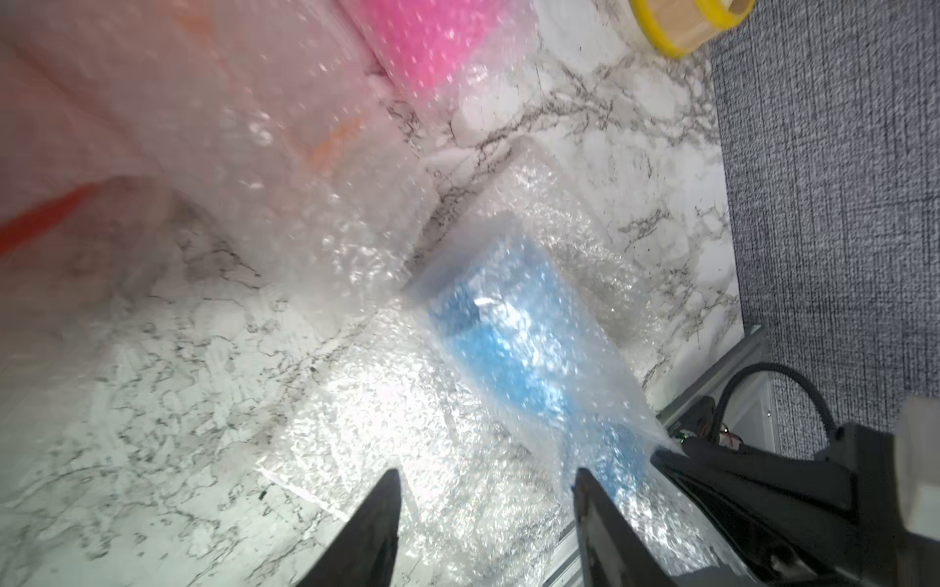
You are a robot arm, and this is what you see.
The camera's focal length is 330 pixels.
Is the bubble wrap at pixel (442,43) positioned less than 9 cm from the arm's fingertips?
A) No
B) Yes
A)
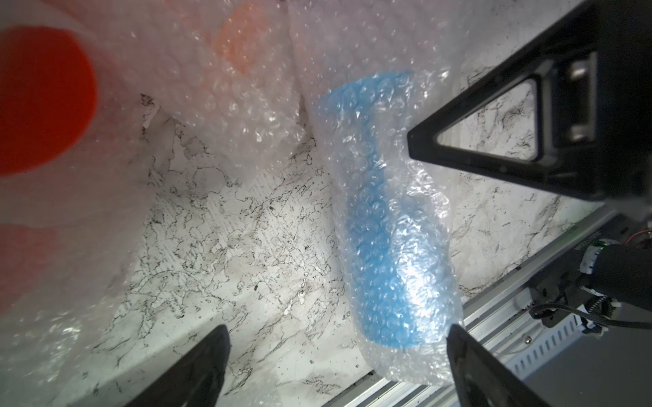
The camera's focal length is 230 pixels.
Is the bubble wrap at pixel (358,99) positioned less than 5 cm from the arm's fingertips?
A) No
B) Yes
A)
